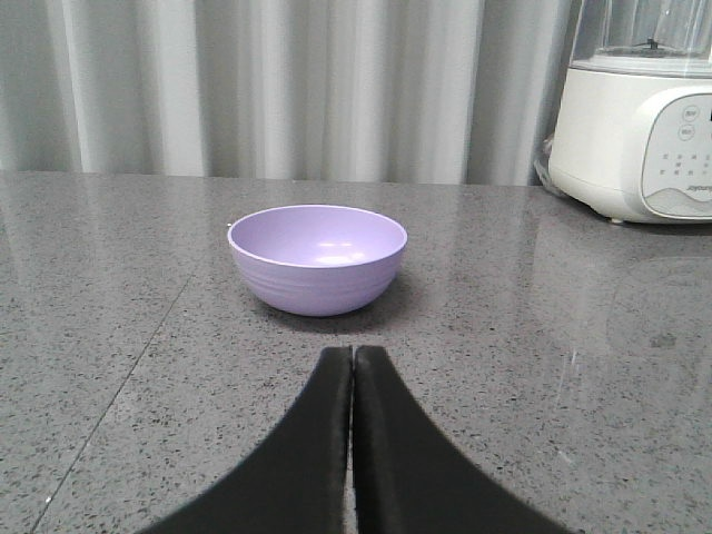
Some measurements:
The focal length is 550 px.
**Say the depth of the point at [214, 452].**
around 27.9 cm

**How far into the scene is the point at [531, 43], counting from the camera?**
around 77.3 cm

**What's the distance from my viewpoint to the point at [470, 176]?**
around 83.7 cm

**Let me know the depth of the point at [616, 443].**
around 29.6 cm

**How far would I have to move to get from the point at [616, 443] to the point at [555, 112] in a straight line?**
around 59.8 cm

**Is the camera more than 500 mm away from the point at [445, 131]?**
yes

